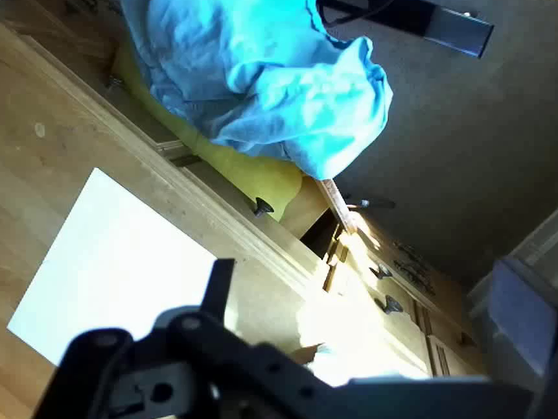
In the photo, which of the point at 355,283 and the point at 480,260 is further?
the point at 480,260

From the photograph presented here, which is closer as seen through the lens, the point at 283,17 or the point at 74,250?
the point at 283,17

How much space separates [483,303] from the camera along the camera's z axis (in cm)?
114.9

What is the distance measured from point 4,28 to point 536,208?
3.923 ft

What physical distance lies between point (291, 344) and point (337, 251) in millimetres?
220

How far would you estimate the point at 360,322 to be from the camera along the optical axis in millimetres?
580

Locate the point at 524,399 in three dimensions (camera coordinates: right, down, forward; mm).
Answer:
(47, 36, 90)

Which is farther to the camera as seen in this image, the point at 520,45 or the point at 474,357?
the point at 520,45

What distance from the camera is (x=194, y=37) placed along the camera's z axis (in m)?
0.484

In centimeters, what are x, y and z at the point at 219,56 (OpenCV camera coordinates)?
(-6.0, -15.3, 47.7)

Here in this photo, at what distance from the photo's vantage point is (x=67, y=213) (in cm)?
61.1

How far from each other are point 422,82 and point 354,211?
387mm

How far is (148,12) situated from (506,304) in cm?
46.9

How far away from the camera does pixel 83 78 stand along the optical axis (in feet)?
2.056

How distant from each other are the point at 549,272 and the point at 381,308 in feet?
1.988

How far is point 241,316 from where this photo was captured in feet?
1.941

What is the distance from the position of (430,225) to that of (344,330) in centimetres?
79.5

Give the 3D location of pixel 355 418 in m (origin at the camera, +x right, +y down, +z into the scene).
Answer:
(0.012, 0.033, 0.075)

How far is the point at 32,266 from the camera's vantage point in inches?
25.14

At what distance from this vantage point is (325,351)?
551mm

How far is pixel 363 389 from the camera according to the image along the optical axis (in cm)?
9.0

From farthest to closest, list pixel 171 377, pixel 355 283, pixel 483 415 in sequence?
1. pixel 355 283
2. pixel 171 377
3. pixel 483 415

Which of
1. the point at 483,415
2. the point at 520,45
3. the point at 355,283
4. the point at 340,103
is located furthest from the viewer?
the point at 520,45
